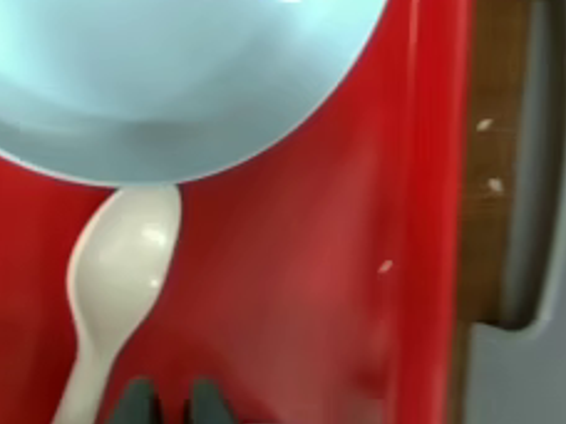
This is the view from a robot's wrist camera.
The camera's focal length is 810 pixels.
The point at (x=430, y=194) — depth in centimetres? Reply in plain English.
Roughly 31.9 centimeters.
So is the point at (x=204, y=187) further from the camera than 70 centimeters, would you say?
no
The point at (x=485, y=53) is less than 20 centimeters from camera, true?
no
